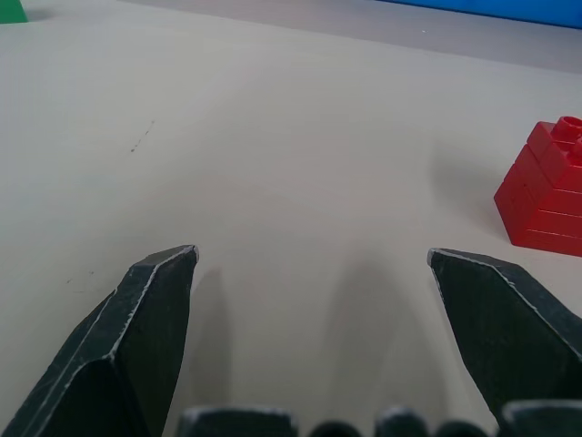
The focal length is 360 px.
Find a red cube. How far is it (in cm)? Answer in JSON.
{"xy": [546, 199], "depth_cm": 12.6}
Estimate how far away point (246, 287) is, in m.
0.116
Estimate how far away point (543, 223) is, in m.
0.133
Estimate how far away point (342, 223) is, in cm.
14.1
